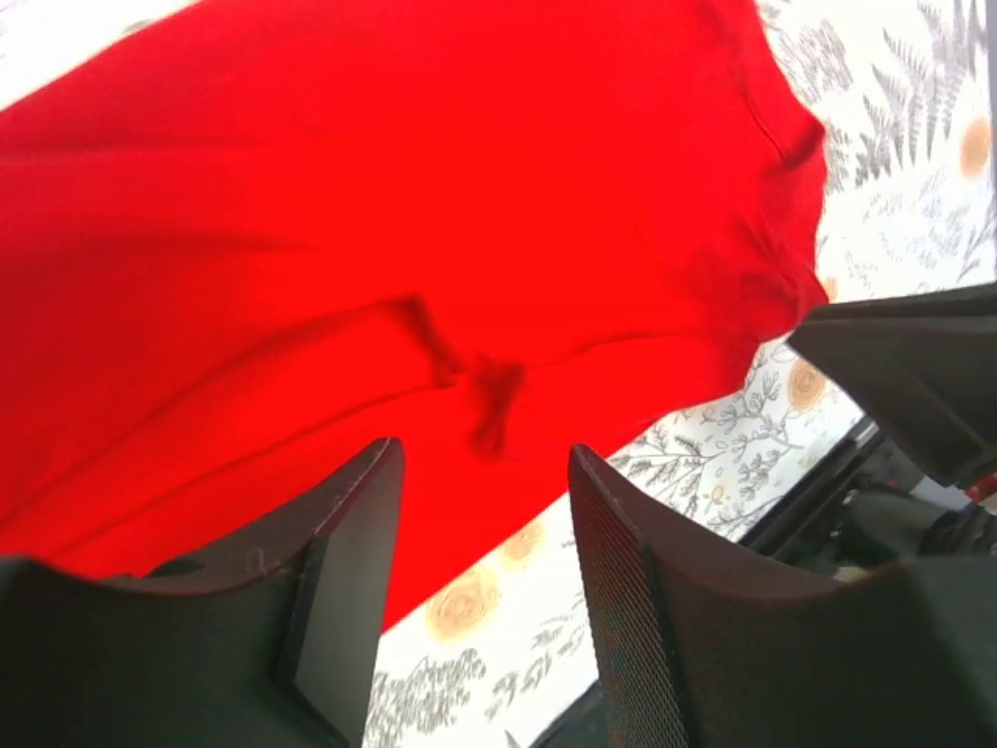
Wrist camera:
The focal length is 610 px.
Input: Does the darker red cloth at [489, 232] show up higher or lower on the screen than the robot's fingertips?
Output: higher
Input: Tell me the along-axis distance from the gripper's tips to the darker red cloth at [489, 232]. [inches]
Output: 4.7
